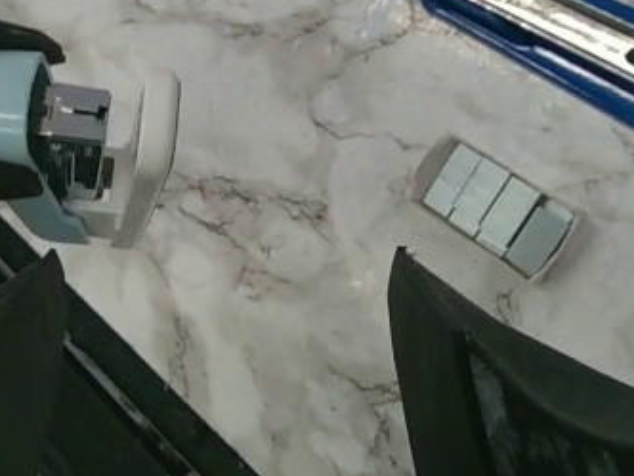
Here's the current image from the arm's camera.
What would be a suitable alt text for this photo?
A gripper's dark fingers above a marbled surface, with a small open box of grey blocks on the right and a light blue and white device on the left.

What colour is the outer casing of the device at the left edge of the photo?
Its casing is light blue and white.

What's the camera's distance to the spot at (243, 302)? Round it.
14 inches

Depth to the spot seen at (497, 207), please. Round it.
11 inches

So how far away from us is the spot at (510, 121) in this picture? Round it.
11 inches

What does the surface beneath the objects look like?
It is a pale, marble-patterned surface with darker veins.

